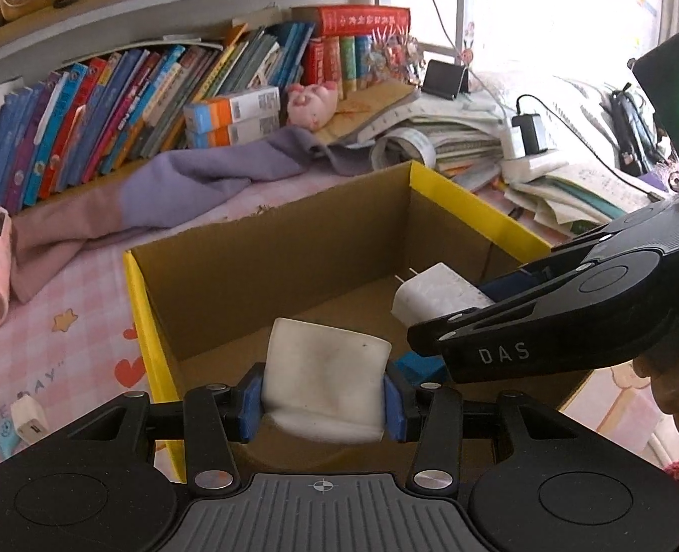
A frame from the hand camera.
Which is the closer of the two, the white squishy block at (326, 375) or point (221, 16)? Use a full sentence.
Of the white squishy block at (326, 375) and point (221, 16), the shallower in depth is the white squishy block at (326, 375).
Which is the closer of the two, point (155, 273) or point (464, 374)? Use a full sentence.
Of point (155, 273) and point (464, 374), the shallower in depth is point (464, 374).
Which is the closer of the two, point (345, 171) or point (506, 55)? Use a full sentence.
Of point (345, 171) and point (506, 55), the shallower in depth is point (345, 171).
Which is the closer of the two, point (279, 102) or point (544, 63)? Use a full sentence.
Of point (279, 102) and point (544, 63), the shallower in depth is point (279, 102).
